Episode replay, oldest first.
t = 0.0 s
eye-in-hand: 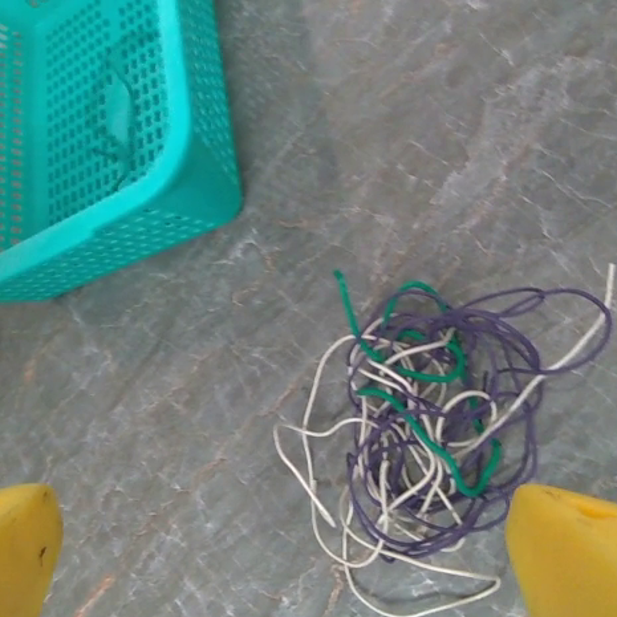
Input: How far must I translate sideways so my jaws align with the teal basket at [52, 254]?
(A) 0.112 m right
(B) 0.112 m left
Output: B
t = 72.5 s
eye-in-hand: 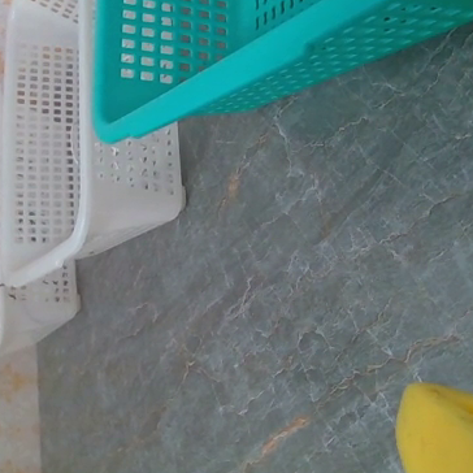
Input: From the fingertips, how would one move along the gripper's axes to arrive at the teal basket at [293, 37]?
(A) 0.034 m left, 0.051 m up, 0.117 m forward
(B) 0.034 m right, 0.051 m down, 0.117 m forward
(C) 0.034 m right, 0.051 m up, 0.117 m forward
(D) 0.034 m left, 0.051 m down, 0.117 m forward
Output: C
